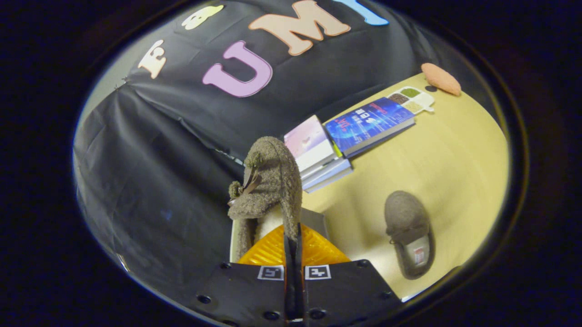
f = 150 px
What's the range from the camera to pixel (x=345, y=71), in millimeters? 550 mm
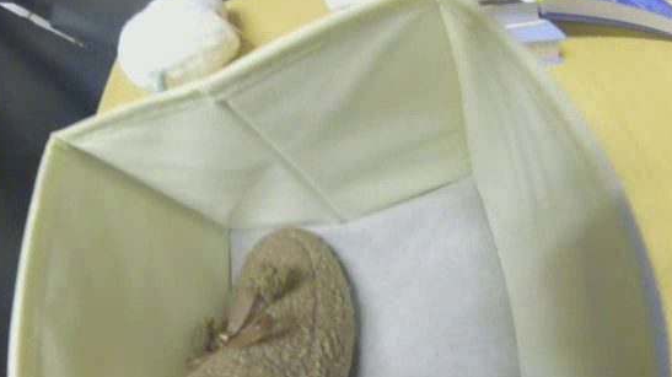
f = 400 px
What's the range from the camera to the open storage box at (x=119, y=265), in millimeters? 162 mm
